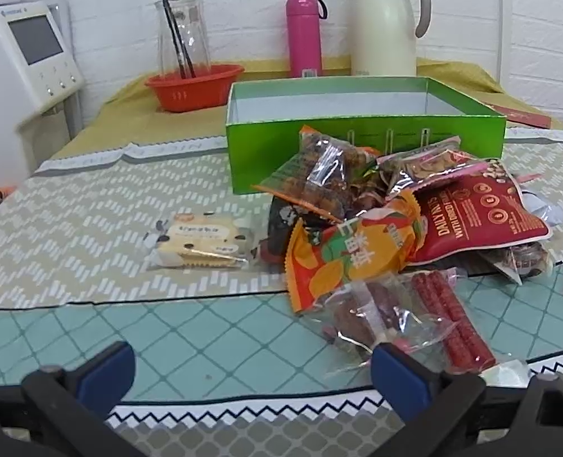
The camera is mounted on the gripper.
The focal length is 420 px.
(1) Find the real distance, not the image one, between the surface at x=84, y=263 and the surface at x=325, y=13.
Solution: 69.5 centimetres
(2) Give the depth of the surface at x=95, y=399 relative to the camera.
Solution: 10.2 centimetres
(3) how far away is the surface at x=325, y=13 from the camera in this shot
Solution: 76.3 centimetres
